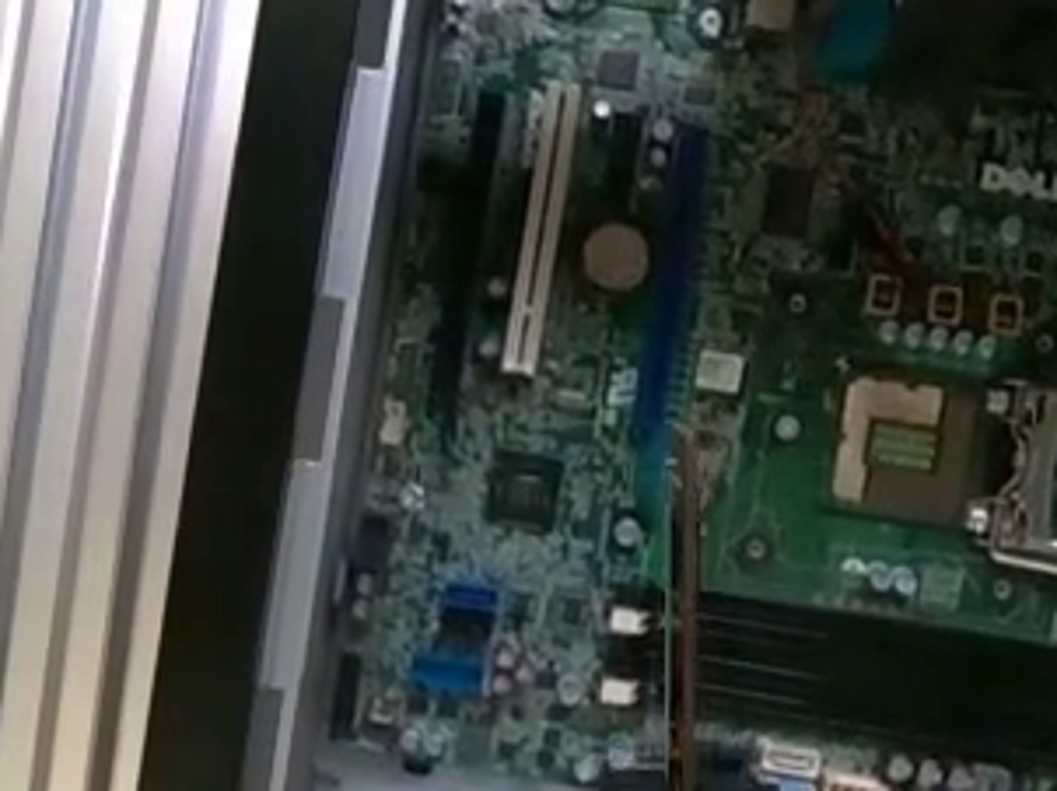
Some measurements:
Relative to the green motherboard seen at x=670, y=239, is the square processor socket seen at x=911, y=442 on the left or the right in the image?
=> right
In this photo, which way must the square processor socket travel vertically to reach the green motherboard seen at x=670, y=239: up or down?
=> up
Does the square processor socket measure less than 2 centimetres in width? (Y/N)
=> N
